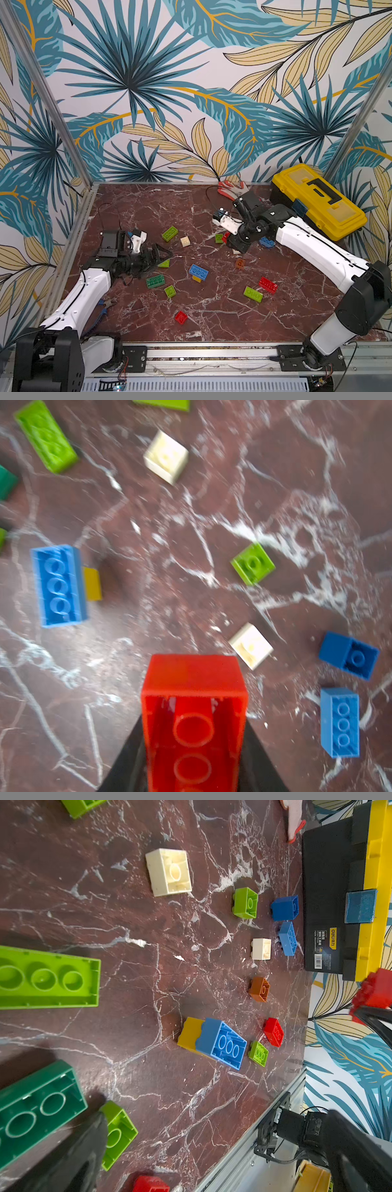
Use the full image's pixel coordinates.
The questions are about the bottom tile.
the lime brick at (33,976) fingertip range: 12.7 cm
